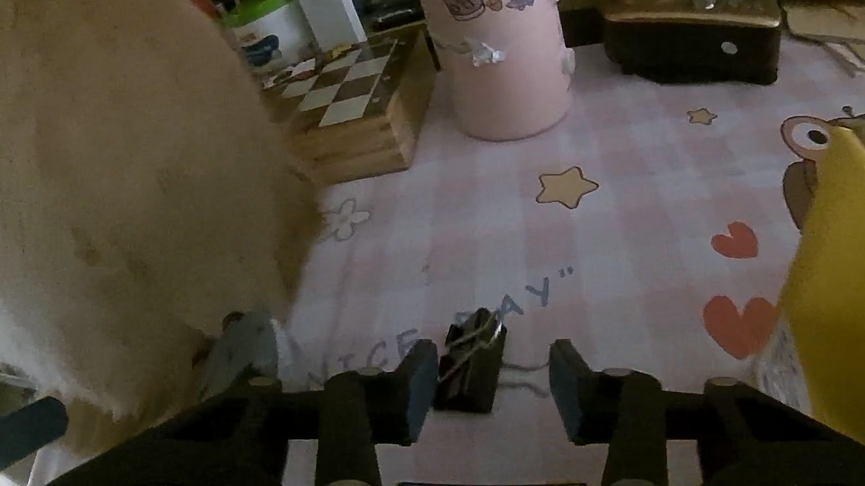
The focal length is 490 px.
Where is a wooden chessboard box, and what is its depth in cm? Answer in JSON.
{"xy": [352, 109], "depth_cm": 31.0}
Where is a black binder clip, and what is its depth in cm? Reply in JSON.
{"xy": [472, 369], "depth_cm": 19.9}
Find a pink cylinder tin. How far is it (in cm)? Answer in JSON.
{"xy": [489, 17], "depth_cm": 26.1}
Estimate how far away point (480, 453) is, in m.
0.183
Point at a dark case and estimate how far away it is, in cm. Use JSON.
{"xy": [694, 43], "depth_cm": 30.2}
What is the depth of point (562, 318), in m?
0.219
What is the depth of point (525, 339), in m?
0.216
